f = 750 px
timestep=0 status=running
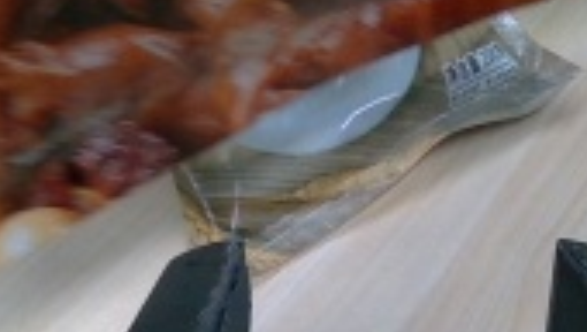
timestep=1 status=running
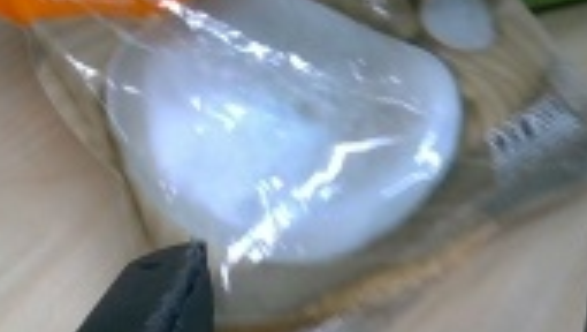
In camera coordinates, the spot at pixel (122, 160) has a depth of 179 mm.
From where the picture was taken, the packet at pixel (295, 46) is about 205 mm away.
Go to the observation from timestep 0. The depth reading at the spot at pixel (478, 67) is 259 mm.
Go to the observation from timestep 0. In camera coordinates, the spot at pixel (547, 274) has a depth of 221 mm.
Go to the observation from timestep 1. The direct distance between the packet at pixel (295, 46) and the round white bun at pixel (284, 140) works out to 31 mm.
